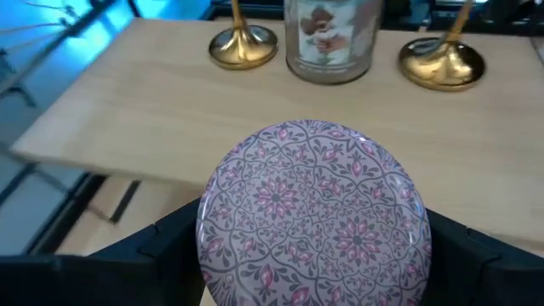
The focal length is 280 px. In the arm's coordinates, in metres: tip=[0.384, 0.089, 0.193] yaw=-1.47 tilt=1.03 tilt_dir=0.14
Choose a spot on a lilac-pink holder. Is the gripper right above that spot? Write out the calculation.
Lilac-pink holder: pixel (314, 212)
Going straight down, the gripper lands at: (300, 203)
Error right in the picture ~ 0.003 m
Error up in the picture ~ -0.021 m
Picture right, in the arm's axes = (cos(yaw), sin(yaw)) = (cos(-1.47), sin(-1.47)) = (0.101, -0.995)
Picture up, in the arm's axes = (-sin(yaw), cos(yaw)) = (0.995, 0.101)
Move = error right * picture right + error up * picture up = 0.003 * (0.101, -0.995) + (-0.021) * (0.995, 0.101) = (-0.021, -0.005) m
New position = tip + move = (0.384, 0.089) + (-0.021, -0.005) = (0.363, 0.084) m
Distance to move = sqrt((-0.021)**2 + (-0.005)**2) = 0.022 m
Lined up (within 0.02 m)? 0.022 >= 0.02, so no
